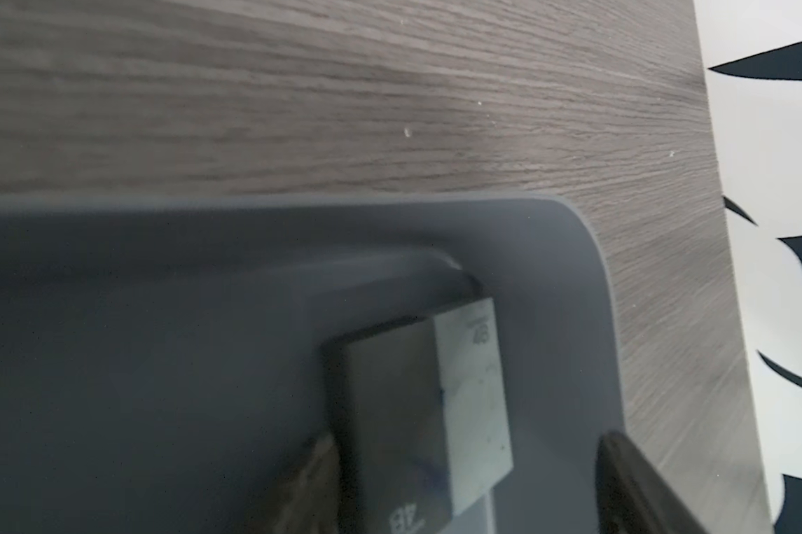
The side-to-side move that centers the gripper on the black-and-white eraser is 0.9 centimetres left.
The along-axis distance from the fingertips to the black-and-white eraser works out to 0.6 centimetres.
